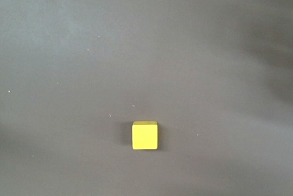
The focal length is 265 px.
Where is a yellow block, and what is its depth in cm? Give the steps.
Location: (145, 134)
Opposite edges: (145, 121), (145, 149)
Size in the image = 149 - 121 = 28 px
True size ≈ 5.7 cm
Depth = focal length · true size / size in the image = 265 · 5.7 / 28 = 53.9 cm
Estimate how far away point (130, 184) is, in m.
0.588
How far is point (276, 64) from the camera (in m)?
0.549
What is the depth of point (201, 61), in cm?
54.8
